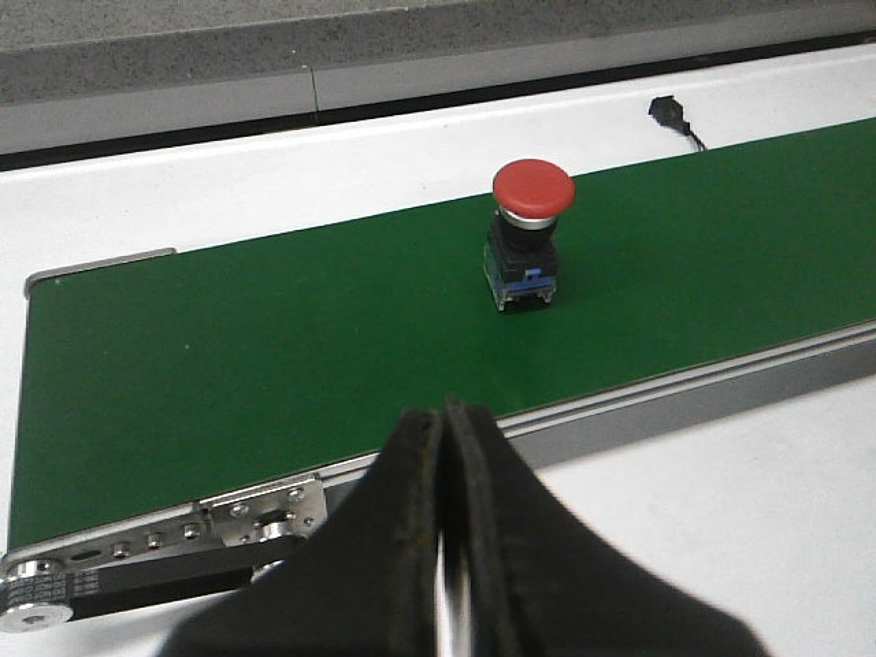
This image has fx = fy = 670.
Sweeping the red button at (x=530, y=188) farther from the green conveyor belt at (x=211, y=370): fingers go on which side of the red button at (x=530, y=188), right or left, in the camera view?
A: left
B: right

A

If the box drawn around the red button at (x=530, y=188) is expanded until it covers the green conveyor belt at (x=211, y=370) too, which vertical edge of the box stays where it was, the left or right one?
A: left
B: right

B

